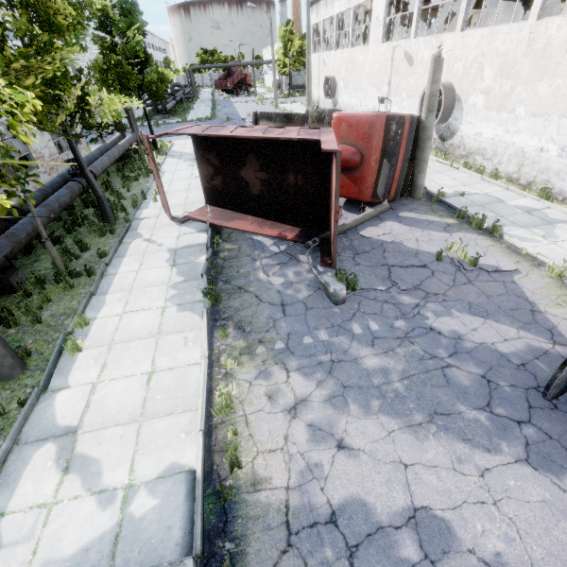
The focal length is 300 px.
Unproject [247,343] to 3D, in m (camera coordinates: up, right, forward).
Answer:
(-1.26, -0.77, 6.37)

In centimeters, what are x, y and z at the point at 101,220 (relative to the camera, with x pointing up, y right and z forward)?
(253, -733, 1209)

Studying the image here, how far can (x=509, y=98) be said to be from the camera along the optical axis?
12206 millimetres

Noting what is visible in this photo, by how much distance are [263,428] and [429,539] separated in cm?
251

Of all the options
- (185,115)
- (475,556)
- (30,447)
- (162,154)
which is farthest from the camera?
(185,115)

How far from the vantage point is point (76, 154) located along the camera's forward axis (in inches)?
402

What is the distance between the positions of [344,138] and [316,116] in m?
3.64

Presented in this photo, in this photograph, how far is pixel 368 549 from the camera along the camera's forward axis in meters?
3.63

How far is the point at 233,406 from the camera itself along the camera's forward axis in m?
5.22

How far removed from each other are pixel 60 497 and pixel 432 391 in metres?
5.87

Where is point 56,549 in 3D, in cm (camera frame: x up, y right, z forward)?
(-332, -284, 379)

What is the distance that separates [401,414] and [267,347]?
2711 millimetres

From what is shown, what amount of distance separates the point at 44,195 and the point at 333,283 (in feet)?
39.8

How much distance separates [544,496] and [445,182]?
12.4 meters

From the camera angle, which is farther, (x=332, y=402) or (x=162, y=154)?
(x=162, y=154)

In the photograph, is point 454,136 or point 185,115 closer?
point 454,136

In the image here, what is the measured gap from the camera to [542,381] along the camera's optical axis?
17.3 ft

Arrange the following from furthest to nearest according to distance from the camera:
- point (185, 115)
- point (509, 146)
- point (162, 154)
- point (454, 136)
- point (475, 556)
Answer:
point (185, 115)
point (162, 154)
point (454, 136)
point (509, 146)
point (475, 556)

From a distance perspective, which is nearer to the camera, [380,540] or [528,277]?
[380,540]

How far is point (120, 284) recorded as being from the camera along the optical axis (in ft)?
27.7

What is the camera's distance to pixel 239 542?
3.74 m

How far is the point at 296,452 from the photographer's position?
4561 mm

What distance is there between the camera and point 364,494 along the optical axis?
13.4 ft
